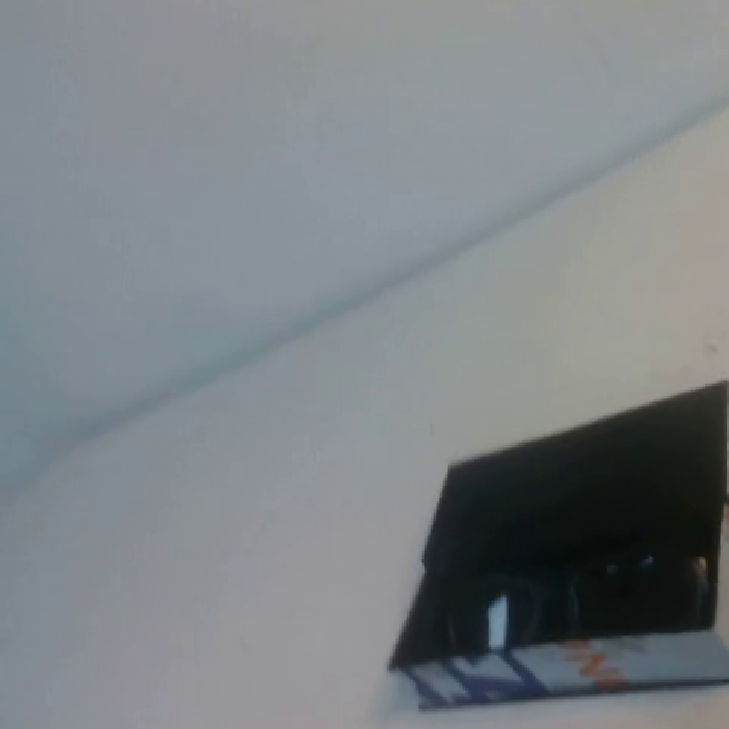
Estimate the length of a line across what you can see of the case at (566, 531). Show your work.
Real size ~ 12.5 cm
Opposite edges: (558, 435), (581, 692)
Apparent size = sqrt((581 - 558)**2 + (692 - 435)**2) = 258 px
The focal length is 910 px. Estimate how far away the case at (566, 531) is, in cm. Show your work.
Distance from the camera = focal length * real size / apparent size = 910 * 12.5 / 258 = 44.1 cm
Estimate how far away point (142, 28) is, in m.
0.74
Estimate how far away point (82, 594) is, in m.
0.79
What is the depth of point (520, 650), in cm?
39.0
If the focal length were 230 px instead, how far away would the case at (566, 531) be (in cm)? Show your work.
Distance from the camera = focal length * real size / apparent size = 230 * 12.5 / 258 = 11.1 cm
